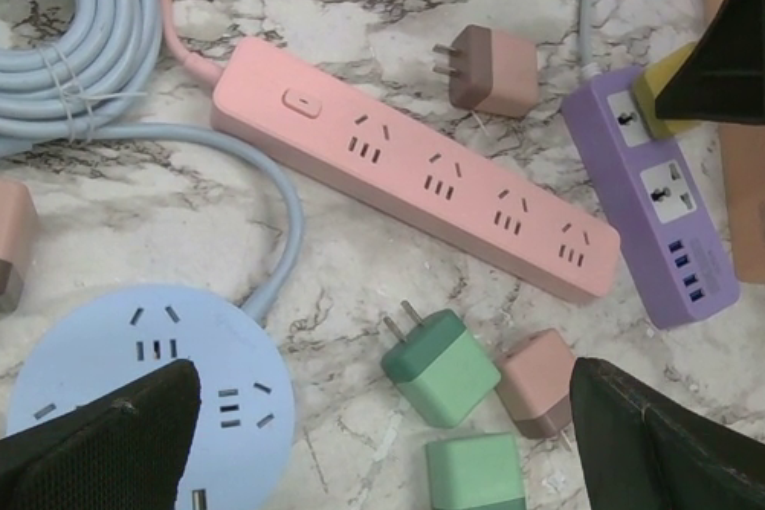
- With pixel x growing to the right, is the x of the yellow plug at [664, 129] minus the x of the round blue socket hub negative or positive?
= positive
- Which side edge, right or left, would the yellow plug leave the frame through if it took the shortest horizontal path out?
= right
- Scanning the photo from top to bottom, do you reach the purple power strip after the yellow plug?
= yes
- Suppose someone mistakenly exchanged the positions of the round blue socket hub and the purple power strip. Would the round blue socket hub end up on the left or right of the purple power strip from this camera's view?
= right
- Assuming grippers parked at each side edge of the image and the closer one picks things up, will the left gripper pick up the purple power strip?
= no
